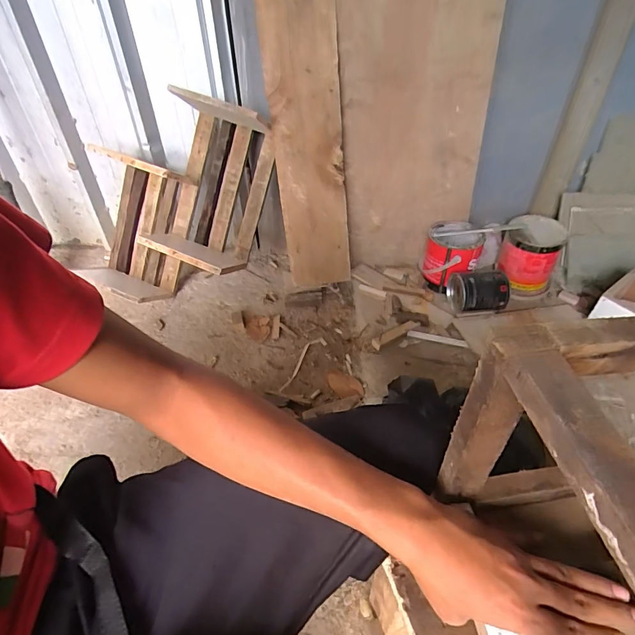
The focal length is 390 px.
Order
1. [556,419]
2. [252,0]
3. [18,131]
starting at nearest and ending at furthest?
[556,419] → [252,0] → [18,131]

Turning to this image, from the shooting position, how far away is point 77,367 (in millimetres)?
278

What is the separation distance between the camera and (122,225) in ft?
3.945

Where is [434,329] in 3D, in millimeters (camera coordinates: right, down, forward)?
(306, 31, 1029)

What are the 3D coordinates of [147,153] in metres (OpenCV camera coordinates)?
(-0.512, -0.495, 1.192)

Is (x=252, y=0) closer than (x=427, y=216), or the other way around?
(x=252, y=0)

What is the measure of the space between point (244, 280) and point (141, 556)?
1007mm

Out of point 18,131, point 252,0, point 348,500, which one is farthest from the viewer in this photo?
point 18,131

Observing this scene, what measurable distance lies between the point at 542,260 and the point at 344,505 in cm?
100.5

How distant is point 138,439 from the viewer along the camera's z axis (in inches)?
33.74

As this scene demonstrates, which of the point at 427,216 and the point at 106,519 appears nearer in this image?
the point at 106,519

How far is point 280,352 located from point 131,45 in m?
0.879

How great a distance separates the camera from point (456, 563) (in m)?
0.298

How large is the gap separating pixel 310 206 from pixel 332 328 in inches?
13.64

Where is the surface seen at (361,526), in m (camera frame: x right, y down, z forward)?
(0.035, 0.166, 0.313)

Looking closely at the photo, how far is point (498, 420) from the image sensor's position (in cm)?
28.2

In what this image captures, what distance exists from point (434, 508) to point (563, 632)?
12.1 centimetres

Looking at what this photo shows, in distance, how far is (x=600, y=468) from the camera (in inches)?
6.94

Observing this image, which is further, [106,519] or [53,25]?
[53,25]

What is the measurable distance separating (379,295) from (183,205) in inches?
24.86

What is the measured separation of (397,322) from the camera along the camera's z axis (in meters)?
1.056

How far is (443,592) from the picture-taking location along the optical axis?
30.0 cm

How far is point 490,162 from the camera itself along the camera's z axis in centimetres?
114.2
